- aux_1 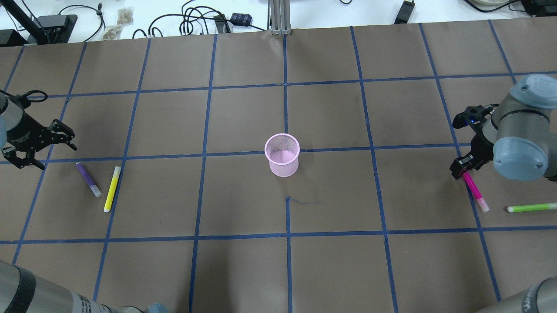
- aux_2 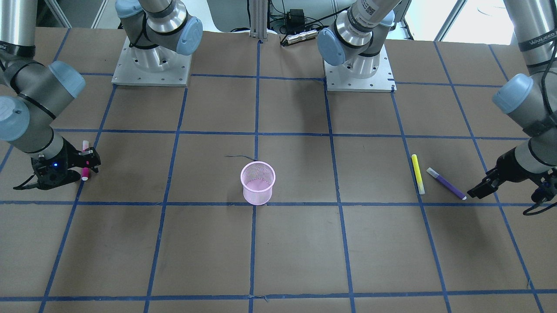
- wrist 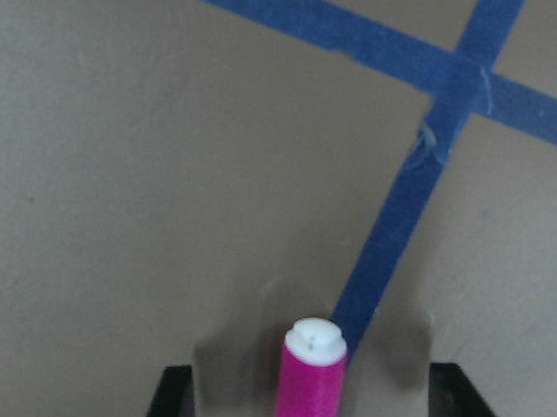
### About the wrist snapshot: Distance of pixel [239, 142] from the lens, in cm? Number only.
13.9

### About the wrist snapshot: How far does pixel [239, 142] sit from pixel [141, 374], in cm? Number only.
6.9

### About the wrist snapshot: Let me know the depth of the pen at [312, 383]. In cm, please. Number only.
14.5

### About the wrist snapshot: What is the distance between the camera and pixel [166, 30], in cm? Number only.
13.1

